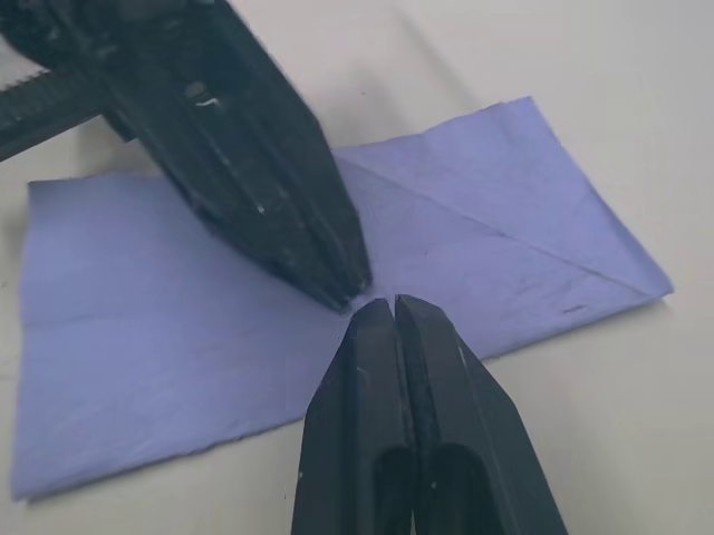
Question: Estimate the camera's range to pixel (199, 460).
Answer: 8.3 cm.

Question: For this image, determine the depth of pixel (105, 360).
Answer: 9.1 cm.

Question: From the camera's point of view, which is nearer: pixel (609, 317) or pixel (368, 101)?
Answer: Pixel (609, 317).

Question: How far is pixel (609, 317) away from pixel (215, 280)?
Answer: 9.1 cm.

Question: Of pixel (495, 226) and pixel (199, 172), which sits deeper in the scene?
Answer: Pixel (495, 226).

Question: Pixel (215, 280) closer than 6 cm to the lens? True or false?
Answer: False.

